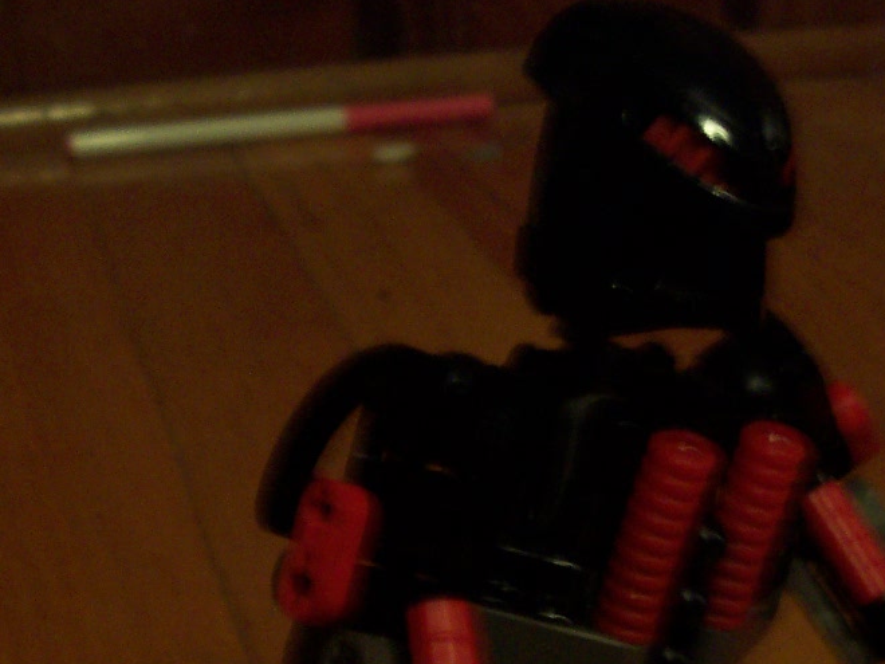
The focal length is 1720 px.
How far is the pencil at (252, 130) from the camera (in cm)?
60.7
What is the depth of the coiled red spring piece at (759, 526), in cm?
19.7
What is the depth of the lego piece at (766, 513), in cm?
19.7
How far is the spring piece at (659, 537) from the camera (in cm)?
18.3
